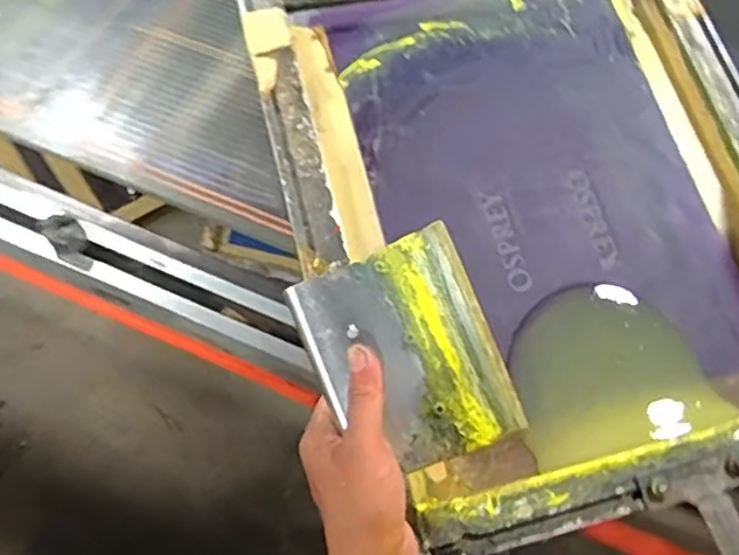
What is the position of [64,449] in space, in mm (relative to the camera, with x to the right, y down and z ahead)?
(-627, 354, 1479)

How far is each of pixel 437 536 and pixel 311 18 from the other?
463 millimetres

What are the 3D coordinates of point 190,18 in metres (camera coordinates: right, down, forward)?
(-0.229, -0.334, 0.911)

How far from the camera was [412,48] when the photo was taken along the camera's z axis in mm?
648

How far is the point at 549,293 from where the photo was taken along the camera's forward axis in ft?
1.874

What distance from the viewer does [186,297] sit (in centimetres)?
69.3

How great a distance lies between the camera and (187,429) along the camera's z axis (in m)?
1.485

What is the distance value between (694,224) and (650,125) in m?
0.097

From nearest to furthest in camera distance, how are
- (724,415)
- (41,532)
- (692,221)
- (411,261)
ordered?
(411,261)
(724,415)
(692,221)
(41,532)

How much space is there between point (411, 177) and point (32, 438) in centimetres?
122.5

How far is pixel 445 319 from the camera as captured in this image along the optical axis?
17.14 inches

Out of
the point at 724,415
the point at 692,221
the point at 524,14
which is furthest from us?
the point at 524,14

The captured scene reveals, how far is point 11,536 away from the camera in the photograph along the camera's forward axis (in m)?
1.394

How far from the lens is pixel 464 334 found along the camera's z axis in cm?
43.4

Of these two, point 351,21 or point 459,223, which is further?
point 351,21

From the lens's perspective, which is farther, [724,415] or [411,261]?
[724,415]

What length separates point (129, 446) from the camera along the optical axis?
1.483m

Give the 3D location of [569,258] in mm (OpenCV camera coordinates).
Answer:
(168, -16, 584)

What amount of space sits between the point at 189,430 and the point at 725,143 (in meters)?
1.197

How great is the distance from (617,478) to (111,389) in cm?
128.3

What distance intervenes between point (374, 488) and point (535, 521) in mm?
148

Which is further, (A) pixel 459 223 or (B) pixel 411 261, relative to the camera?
(A) pixel 459 223

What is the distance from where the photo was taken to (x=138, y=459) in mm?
1469
